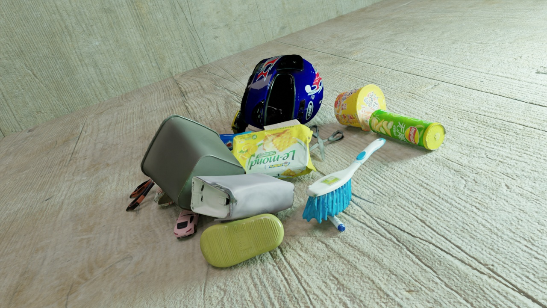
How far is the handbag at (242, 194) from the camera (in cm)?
90.0
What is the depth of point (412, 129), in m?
1.037
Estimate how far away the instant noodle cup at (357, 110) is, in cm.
122.1
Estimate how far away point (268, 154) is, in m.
1.071
